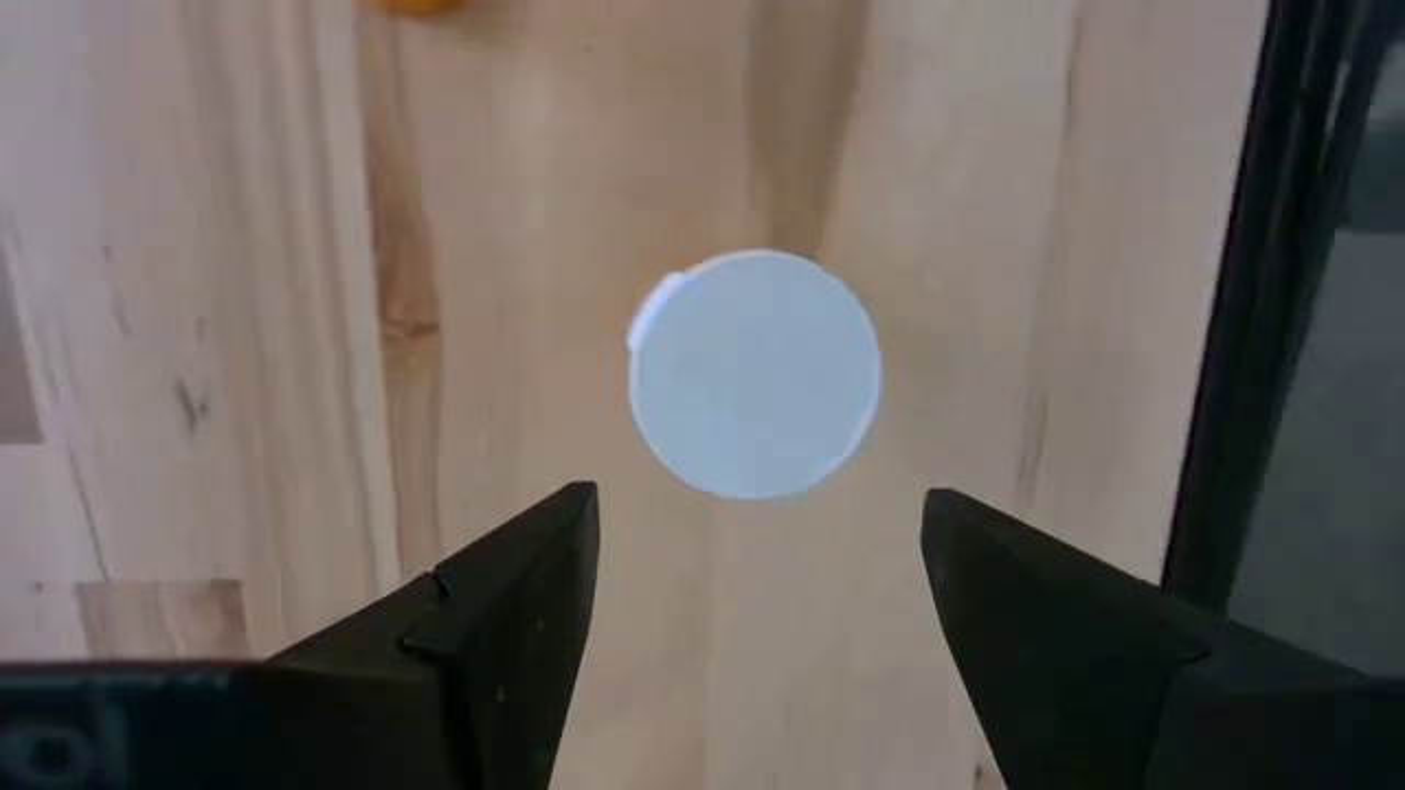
### Measure the width of the round white cap seen at (756, 376) from the image. Use millimetres.
45

### Give the depth of the round white cap seen at (756, 376) relative to the camera. Use millimetres.
125

